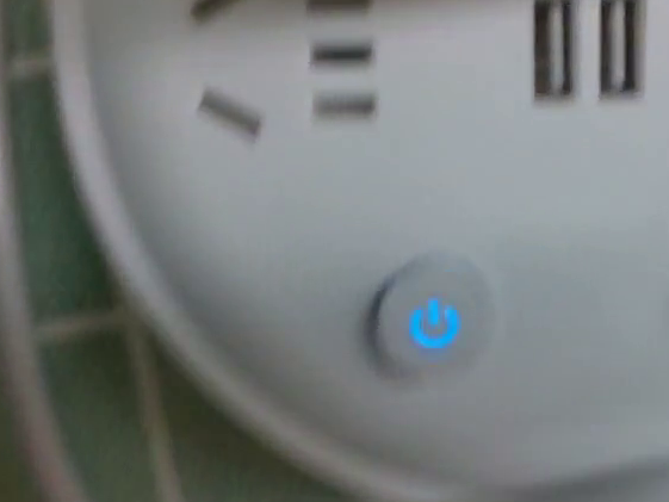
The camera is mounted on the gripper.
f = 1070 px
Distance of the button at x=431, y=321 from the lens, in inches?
About 5.6 inches.

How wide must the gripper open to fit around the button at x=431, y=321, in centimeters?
About 1.6 centimeters.

